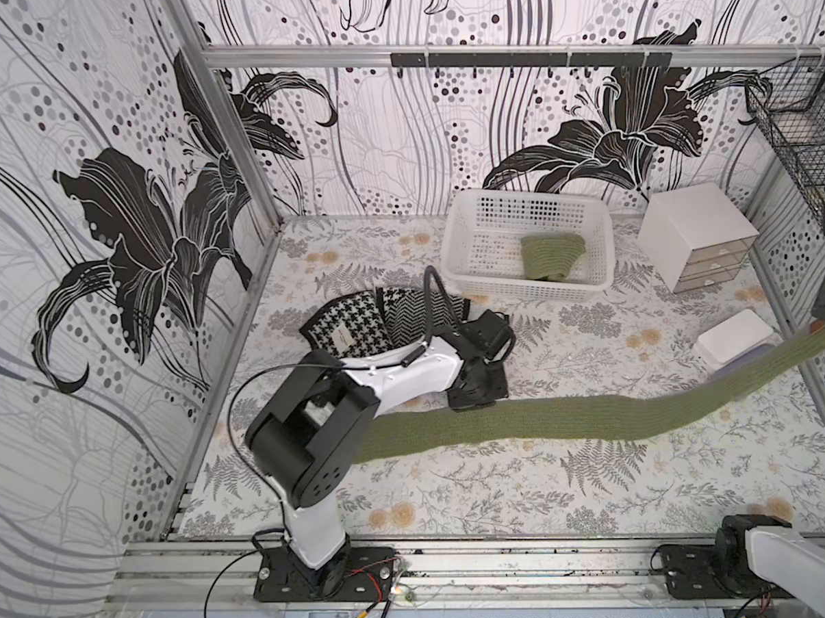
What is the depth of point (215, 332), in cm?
102.3
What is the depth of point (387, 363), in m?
0.560
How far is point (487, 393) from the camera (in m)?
0.813
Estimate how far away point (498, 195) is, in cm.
123.6
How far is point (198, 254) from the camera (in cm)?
95.5
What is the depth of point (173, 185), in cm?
87.9
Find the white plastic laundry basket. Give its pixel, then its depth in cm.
(496, 243), 117.8 cm
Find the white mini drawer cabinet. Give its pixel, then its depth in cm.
(693, 235), 101.0 cm
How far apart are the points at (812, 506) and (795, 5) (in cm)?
85.6
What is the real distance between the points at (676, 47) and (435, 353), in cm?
74.1
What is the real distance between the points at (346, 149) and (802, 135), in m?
0.914
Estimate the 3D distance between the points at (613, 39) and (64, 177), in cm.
89.5
